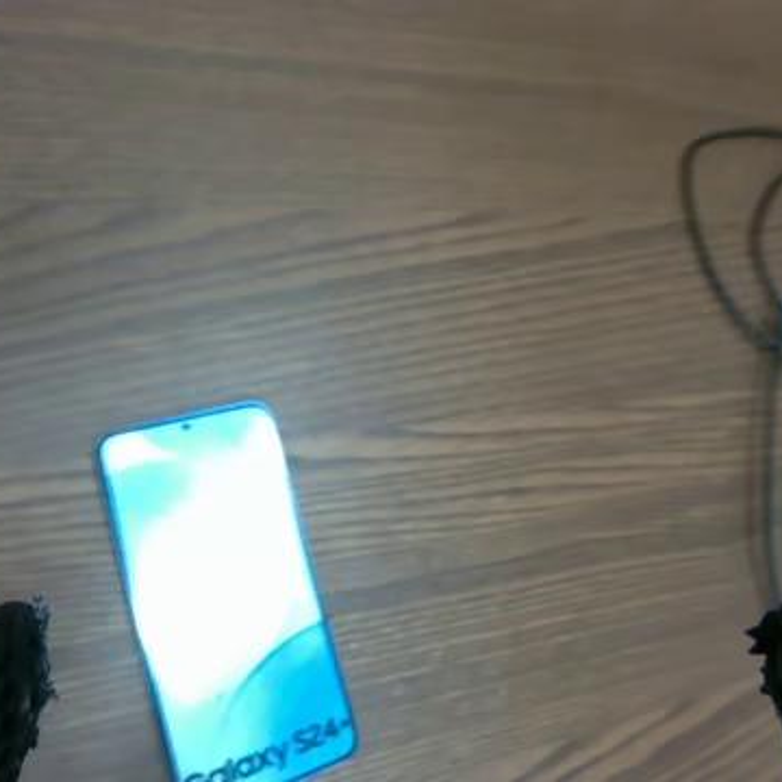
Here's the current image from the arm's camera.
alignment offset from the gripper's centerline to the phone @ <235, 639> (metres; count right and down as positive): [-0.063, 0.150]
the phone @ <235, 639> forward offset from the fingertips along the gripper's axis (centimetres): 14.8
